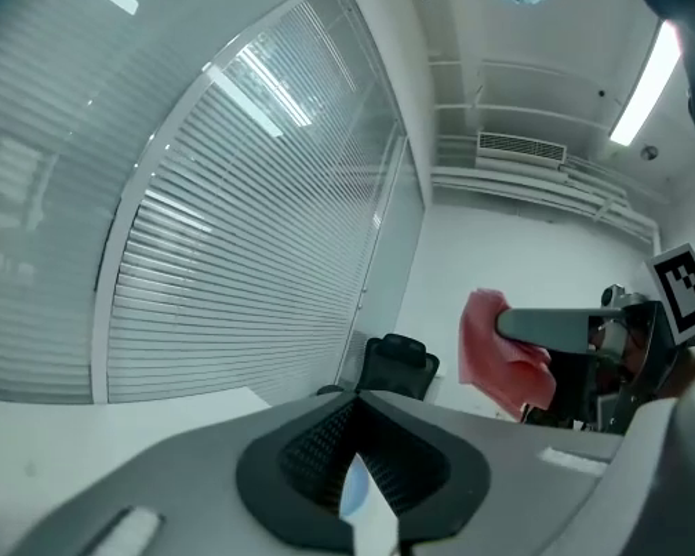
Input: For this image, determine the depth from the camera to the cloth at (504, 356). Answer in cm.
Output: About 14.2 cm from the camera.
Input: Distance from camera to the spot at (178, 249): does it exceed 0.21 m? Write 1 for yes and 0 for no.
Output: 1
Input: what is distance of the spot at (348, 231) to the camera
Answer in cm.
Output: 101.2 cm or so.
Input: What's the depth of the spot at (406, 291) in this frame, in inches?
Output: It's 87.0 in away.
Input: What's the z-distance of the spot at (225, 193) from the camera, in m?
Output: Its depth is about 0.469 m.
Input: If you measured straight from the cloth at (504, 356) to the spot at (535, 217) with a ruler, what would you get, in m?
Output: Roughly 2.875 m.
